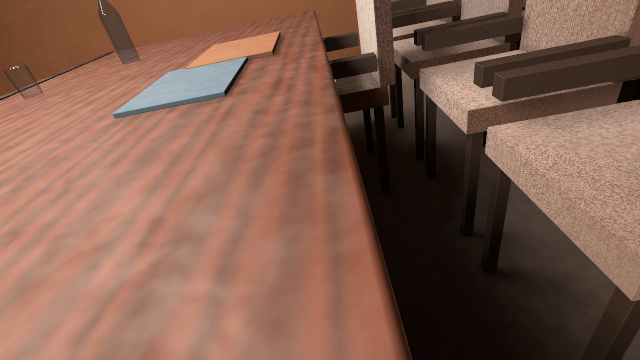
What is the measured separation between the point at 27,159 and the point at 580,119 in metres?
1.21

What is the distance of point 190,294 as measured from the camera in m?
0.26

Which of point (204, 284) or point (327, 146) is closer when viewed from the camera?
point (204, 284)

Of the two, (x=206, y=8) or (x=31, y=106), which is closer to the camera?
(x=31, y=106)

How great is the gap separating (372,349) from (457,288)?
3.300 feet

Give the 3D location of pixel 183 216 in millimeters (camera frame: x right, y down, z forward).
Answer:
(-149, 40, 353)

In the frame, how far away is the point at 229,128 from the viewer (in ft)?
1.80

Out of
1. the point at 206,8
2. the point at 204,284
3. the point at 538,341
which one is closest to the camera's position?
the point at 204,284

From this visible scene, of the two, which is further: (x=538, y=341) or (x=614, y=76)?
(x=538, y=341)

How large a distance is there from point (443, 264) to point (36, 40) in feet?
12.68

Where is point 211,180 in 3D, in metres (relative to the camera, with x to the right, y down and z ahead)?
(-0.137, 0.001, 0.408)

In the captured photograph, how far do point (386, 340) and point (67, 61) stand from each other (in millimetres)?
3956

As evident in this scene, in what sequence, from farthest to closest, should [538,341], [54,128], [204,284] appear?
[538,341], [54,128], [204,284]

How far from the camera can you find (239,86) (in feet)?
2.50

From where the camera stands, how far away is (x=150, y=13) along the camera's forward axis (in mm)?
2882

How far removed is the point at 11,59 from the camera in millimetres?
3040

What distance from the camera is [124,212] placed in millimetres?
382

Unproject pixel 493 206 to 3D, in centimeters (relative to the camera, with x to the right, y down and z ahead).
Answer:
(50.9, 7.8, 95.0)

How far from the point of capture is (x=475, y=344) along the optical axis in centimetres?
91.6

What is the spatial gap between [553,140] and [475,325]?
22.41 inches

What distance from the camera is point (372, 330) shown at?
0.21m

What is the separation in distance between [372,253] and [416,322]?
87.1 centimetres

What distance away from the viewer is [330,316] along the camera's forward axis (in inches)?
8.65
